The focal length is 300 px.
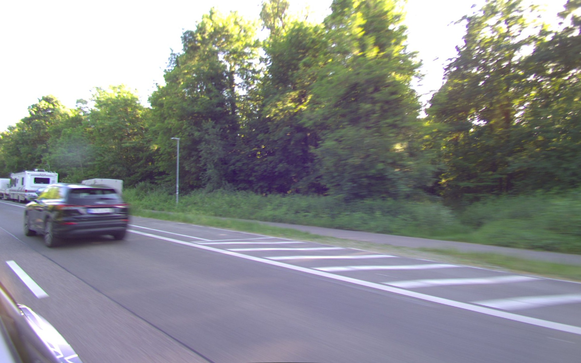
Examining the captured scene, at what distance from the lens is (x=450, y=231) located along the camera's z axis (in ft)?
38.9

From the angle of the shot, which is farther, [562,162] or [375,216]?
[562,162]

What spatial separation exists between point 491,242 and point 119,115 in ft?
126

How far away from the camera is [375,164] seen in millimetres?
13866

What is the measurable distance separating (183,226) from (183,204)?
10.2 meters

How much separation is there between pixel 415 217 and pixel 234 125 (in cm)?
1817

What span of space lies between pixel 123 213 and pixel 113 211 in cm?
20

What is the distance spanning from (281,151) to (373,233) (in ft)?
43.2

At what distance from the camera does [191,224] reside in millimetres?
13608

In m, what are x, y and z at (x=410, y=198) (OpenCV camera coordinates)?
(5.76, 0.81, 14.00)

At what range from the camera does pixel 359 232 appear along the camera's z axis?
11861mm

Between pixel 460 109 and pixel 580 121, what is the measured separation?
9.66 metres

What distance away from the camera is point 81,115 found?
5111 cm

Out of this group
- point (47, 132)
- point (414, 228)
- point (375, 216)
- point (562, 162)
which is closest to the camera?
point (414, 228)

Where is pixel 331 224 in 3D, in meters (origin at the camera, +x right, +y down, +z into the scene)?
(1.96, 1.86, 13.10)

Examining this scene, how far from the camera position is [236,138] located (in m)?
26.5

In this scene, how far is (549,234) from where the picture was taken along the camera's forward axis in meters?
8.74

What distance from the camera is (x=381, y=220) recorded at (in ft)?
40.3

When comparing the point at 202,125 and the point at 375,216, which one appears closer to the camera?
the point at 375,216

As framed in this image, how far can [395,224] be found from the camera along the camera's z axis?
11952mm

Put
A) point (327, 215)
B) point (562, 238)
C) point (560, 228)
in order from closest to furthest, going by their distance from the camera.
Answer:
point (562, 238) → point (560, 228) → point (327, 215)

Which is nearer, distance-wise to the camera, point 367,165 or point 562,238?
point 562,238

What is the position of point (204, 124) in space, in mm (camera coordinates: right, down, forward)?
(-7712, -5145, 28496)
